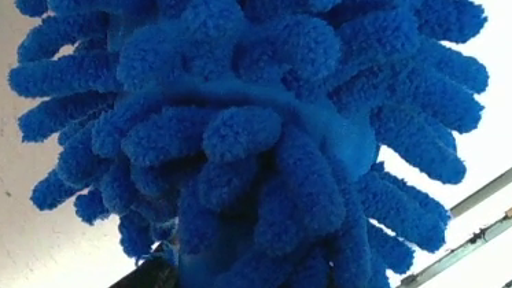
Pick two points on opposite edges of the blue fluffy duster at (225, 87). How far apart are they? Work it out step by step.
True size ≈ 10.1 cm
Opposite edges: (13, 87), (485, 87)
Size in the image = 485 - 13 = 472 px
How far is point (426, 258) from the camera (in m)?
0.249
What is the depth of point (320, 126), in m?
0.101
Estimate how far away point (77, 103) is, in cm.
11.8
